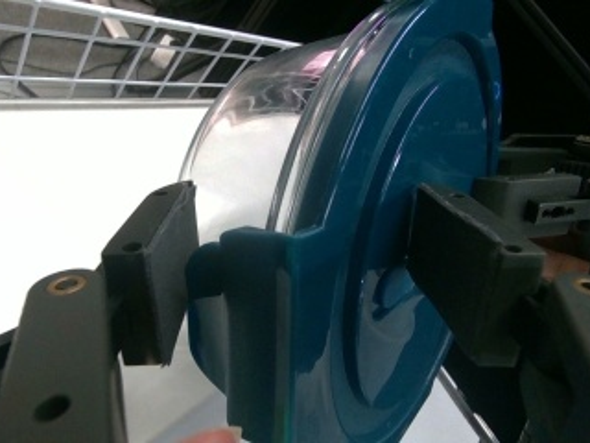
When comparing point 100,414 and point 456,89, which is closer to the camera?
point 100,414

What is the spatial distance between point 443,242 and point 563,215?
9.3 cm

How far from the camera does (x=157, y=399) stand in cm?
32.6

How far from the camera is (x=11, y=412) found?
46mm

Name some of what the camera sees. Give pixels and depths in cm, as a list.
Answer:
- lid (386,185): 9.7 cm

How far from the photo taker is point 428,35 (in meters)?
0.100

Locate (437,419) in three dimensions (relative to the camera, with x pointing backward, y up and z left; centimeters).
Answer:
(-53.5, -26.3, -18.9)

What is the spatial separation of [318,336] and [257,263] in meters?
0.023

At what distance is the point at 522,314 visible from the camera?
0.076 metres

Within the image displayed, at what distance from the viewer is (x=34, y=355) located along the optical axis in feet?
0.177

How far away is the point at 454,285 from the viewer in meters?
0.088

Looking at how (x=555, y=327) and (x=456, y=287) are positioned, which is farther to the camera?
(x=456, y=287)

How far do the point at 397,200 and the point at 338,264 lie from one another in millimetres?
28

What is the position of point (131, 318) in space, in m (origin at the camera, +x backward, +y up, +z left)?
(-0.074, -0.018, 0.031)

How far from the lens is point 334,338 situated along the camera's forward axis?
94 millimetres

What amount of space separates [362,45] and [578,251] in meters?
0.173

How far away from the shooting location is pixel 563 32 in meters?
1.116
